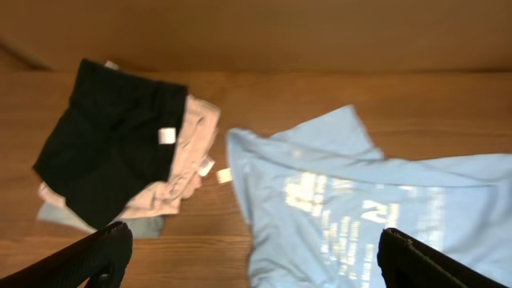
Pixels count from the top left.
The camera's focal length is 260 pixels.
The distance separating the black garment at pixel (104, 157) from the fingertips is 425 mm.
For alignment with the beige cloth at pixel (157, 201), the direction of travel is left.
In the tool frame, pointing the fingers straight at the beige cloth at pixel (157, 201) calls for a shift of 176 mm left and 219 mm down.
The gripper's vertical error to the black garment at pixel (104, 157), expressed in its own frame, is 138 mm down.
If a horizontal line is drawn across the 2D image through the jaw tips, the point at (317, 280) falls below it.
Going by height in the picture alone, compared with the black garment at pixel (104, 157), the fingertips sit lower.
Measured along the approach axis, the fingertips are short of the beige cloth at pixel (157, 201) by 296 mm.
